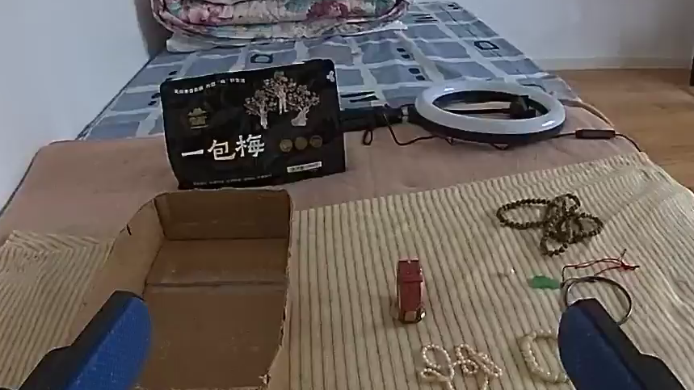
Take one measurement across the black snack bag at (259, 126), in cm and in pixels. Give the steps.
Physical size ≈ 23.3 cm
Opposite edges: (165, 139), (339, 115)
Size in the image = √((339 - 165)² + (139 - 115)²) = 176 px
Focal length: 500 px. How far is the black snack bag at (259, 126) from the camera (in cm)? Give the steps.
Distance from the camera = focal length · physical size / size in the image = 500 · 23.3 / 176 = 66.2 cm
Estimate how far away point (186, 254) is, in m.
0.521
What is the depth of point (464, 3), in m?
1.836
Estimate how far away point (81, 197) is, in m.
0.641
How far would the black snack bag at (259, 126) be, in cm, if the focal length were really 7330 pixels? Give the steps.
Distance from the camera = focal length · physical size / size in the image = 7330 · 23.3 / 176 = 970.4 cm
